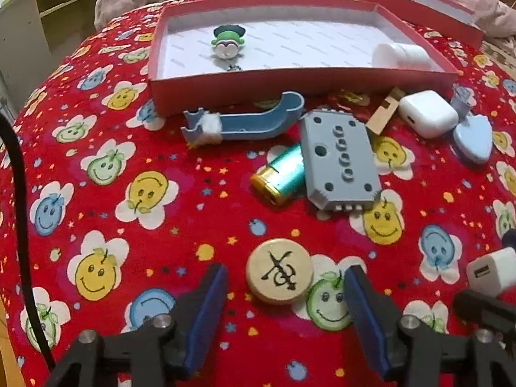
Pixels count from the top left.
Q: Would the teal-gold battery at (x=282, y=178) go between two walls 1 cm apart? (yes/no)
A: no
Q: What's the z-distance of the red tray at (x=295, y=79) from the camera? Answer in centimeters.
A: 17 cm
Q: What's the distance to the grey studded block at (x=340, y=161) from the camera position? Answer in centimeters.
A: 14 cm
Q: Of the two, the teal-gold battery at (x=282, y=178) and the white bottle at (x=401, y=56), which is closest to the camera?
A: the teal-gold battery
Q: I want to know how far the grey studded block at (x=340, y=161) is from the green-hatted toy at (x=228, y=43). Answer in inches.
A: 6 in
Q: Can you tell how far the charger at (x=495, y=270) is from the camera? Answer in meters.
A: 0.11 m
